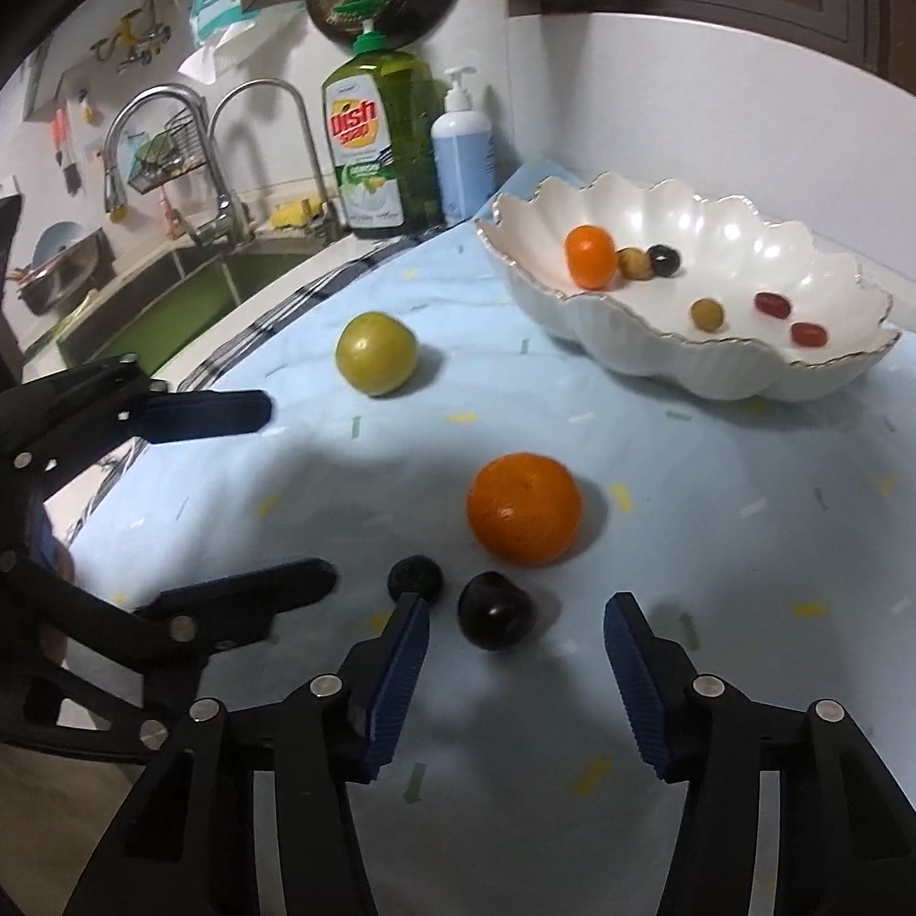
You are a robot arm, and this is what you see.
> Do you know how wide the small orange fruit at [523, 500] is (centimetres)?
4.3 centimetres.
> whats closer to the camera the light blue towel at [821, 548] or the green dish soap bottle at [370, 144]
The light blue towel.
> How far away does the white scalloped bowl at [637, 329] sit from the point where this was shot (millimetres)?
166 millimetres.
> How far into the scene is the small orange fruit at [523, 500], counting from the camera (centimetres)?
15.5 centimetres.
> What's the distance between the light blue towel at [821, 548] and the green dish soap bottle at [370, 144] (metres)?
0.484 metres.
